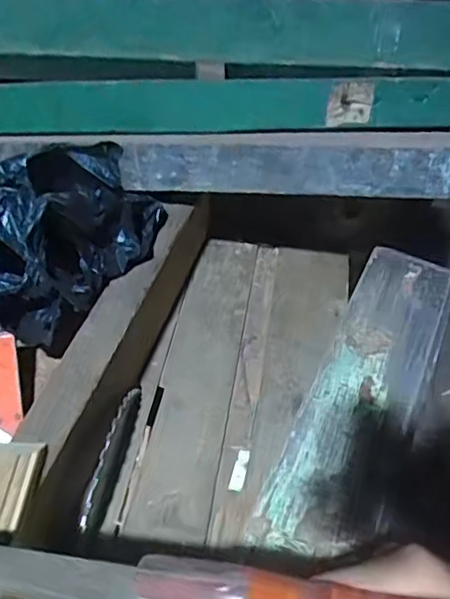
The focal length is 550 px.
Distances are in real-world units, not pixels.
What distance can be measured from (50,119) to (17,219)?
0.245m

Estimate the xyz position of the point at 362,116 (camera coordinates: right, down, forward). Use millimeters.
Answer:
(153, -204, 623)

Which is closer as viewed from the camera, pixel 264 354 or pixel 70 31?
pixel 264 354

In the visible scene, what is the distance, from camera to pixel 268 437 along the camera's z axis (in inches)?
23.45

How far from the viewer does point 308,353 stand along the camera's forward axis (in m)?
0.683

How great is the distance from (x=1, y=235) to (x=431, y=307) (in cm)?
49.7

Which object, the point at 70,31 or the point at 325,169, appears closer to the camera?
the point at 325,169

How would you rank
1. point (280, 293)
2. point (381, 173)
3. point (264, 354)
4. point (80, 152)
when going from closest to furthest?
1. point (80, 152)
2. point (381, 173)
3. point (264, 354)
4. point (280, 293)

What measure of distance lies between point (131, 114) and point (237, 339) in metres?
0.323

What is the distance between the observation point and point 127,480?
0.545 m

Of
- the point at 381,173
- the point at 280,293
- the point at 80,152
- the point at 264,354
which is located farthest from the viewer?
the point at 280,293

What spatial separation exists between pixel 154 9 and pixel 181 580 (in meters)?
0.745

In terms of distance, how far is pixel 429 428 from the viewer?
1.529 meters

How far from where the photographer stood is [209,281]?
29.90 inches

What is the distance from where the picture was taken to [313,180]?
589mm

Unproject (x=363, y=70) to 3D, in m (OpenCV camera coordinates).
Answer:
(0.169, -0.279, 0.683)

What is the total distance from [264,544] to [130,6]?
26.10 inches

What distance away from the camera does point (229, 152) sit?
23.48 inches

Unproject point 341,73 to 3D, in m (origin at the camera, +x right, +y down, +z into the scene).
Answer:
(0.144, -0.280, 0.693)

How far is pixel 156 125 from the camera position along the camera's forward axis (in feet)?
2.412

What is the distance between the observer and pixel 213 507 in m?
0.536

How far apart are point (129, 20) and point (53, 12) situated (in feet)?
0.329

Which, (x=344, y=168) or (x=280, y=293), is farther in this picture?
(x=280, y=293)
